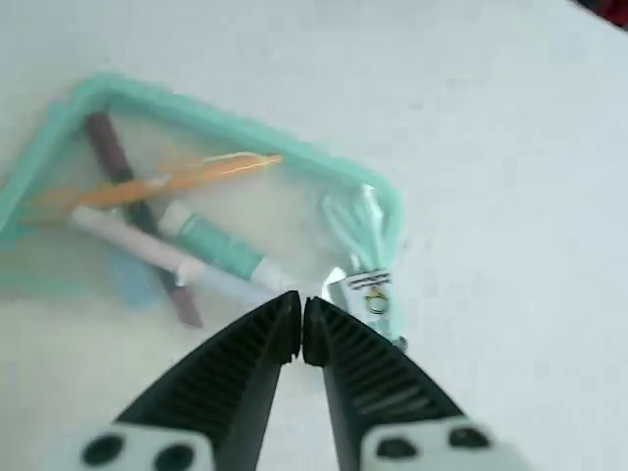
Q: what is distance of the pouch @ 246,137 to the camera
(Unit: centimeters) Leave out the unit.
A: 27.9
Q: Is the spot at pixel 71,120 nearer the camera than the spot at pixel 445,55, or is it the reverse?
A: spot at pixel 71,120
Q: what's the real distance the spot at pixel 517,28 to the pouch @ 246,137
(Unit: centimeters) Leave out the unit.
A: 22.2
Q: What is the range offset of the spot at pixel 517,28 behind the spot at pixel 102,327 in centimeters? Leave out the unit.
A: 8.7
